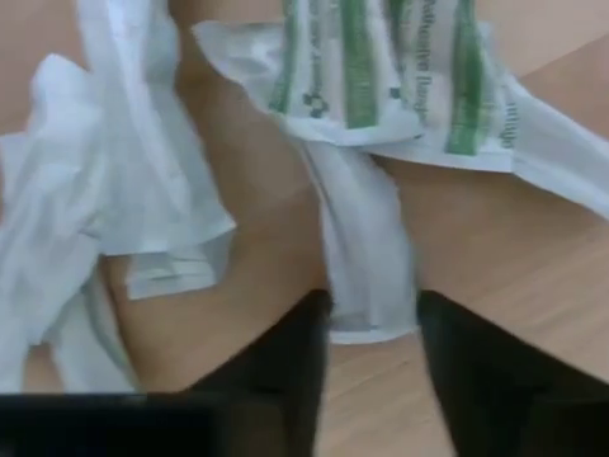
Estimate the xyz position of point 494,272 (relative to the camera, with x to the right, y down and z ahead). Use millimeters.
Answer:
(46, 11, 96)

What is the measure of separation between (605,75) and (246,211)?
8.6cm

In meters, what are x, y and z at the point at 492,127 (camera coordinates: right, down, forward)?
(0.041, -0.022, 0.086)

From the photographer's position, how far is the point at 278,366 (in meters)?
0.07

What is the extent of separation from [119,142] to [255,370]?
6.1 centimetres

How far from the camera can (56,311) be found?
10.1 cm

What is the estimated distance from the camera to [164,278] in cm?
10.0

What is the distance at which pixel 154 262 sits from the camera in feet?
0.33

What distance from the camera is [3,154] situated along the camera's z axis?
0.10 m

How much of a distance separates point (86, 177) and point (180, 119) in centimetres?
2.5

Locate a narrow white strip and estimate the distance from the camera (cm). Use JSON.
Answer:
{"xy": [366, 248], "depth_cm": 9.3}

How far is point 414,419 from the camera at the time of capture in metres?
0.10

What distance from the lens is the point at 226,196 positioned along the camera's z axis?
9.7cm

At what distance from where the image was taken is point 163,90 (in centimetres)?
9.2

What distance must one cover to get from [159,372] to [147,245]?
1.27 inches
